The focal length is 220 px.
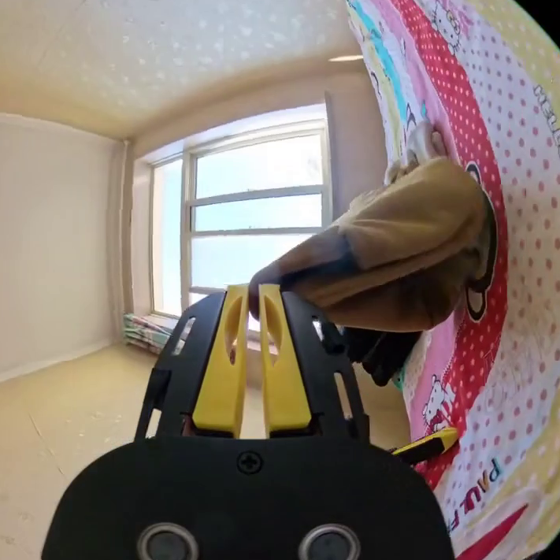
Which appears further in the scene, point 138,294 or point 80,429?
point 138,294

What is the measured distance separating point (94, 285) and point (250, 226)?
1.787m

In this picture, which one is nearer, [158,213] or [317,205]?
[317,205]

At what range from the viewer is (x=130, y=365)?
1.633 metres

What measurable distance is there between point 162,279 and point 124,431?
5.191 ft

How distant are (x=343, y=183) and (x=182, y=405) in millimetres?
1397

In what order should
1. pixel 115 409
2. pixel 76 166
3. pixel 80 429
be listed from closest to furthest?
pixel 80 429 < pixel 115 409 < pixel 76 166

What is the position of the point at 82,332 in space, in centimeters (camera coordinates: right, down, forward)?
(-204.2, 53.4, 165.0)

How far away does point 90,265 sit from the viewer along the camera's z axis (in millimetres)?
1742

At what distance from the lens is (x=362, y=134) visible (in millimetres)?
1138

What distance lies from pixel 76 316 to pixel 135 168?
1687 millimetres

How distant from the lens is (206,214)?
180.9 cm

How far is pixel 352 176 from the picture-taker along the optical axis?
3.979 ft

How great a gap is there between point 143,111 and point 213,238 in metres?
1.374

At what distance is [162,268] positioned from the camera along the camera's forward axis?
2.128 meters

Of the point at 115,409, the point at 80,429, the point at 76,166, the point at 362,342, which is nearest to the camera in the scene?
the point at 362,342

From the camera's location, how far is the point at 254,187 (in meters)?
1.626

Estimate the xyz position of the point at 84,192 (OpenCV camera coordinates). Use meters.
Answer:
(-1.936, -0.938, 1.569)

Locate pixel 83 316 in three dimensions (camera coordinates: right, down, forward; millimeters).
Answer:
(-2015, 355, 1674)

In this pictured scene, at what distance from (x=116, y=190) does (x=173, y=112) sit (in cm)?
105.8

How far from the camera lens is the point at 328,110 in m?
1.184

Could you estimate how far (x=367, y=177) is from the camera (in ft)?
3.869
